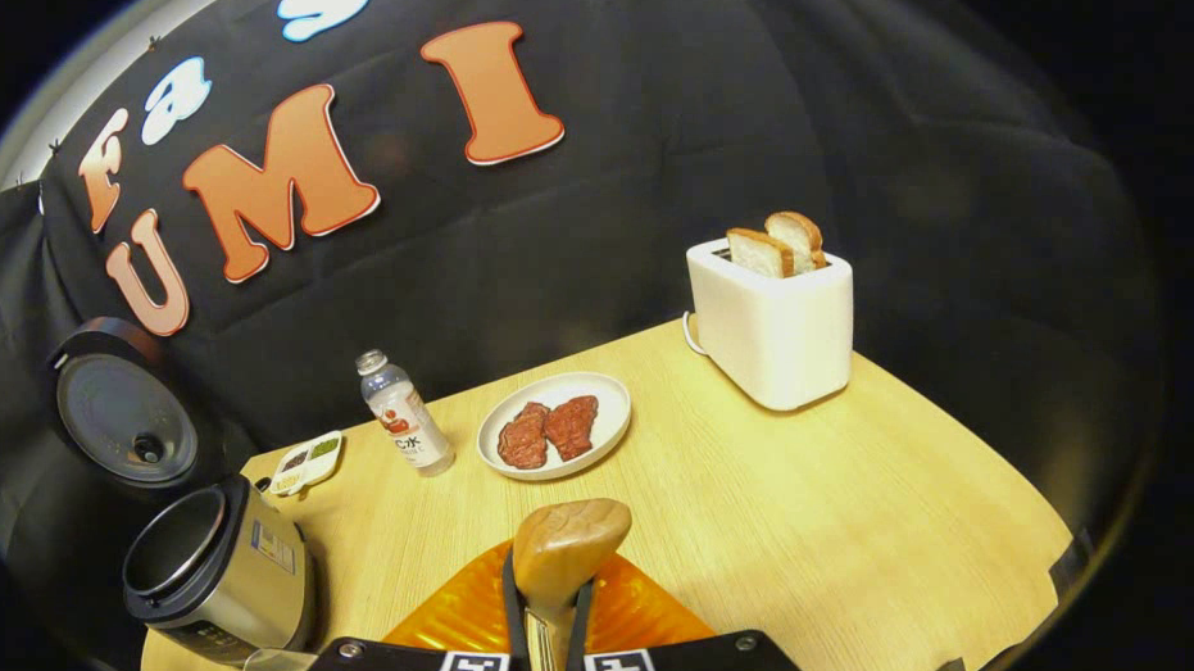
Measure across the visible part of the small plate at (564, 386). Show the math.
Actual size ≈ 20.8 cm
Edge pixels: (486, 462), (627, 391)
Size in pixels = √((627 − 486)² + (462 − 391)²) = 158 px
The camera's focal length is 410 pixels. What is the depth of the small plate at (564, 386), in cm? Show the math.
Depth = focal length × actual size / size in pixels = 410 × 20.8 / 158 = 54.0 cm
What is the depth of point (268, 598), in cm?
24.4
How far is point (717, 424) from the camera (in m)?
0.422
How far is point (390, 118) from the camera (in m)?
0.525
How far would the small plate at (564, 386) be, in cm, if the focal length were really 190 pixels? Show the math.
Depth = focal length × actual size / size in pixels = 190 × 20.8 / 158 = 25.0 cm
